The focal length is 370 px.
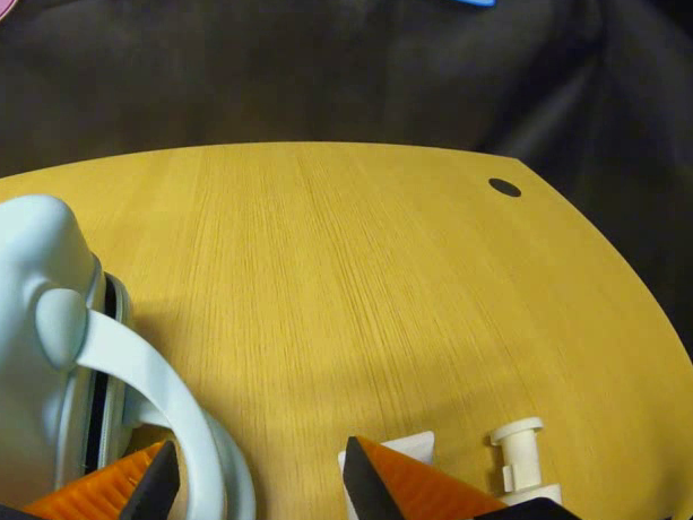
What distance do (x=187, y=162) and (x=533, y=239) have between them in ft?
1.638

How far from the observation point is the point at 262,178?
1.515 feet

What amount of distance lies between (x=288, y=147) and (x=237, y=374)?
17.10 inches

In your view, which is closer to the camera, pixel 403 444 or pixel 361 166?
pixel 403 444

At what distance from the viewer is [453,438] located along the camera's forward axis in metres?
0.224

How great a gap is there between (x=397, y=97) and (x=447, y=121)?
104mm

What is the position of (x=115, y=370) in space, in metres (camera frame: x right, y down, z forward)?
(-0.100, 0.054, 0.128)

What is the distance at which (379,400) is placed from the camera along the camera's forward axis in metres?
0.240

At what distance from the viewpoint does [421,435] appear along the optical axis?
20.6cm

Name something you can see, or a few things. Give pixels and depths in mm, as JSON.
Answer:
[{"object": "wooden table", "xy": [349, 270], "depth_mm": 340}, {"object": "white pump bottle", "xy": [521, 460], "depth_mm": 184}]

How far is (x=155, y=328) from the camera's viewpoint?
256 millimetres

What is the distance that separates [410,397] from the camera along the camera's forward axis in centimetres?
24.6

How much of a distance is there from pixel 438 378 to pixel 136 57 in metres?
0.591

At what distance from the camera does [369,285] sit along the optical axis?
1.078 ft

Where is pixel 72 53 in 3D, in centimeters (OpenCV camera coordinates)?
(-36.4, -37.5, 33.8)

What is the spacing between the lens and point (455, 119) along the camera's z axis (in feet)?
1.977

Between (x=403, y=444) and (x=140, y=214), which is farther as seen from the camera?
(x=140, y=214)

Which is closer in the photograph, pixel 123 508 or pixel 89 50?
pixel 123 508
